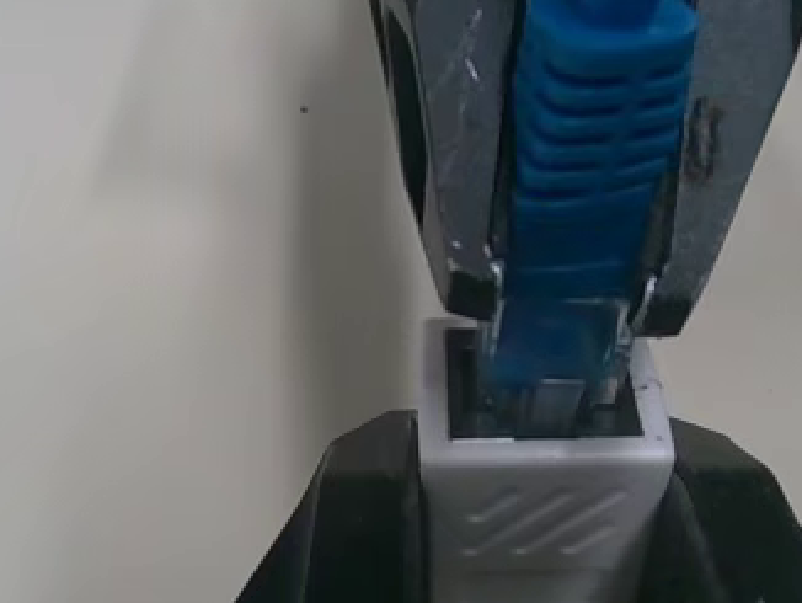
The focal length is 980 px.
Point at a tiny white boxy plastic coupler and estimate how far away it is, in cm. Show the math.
Location: (542, 542)
Edges: (426, 504), (658, 504)
Span in the image = 658 - 426 = 232 px
Physical span ≈ 1.9 cm
Depth = focal length · physical span / span in the image = 980 · 1.9 / 232 = 8.0 cm
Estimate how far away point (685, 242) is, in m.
0.063
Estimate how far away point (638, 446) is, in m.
0.076
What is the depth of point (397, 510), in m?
0.073
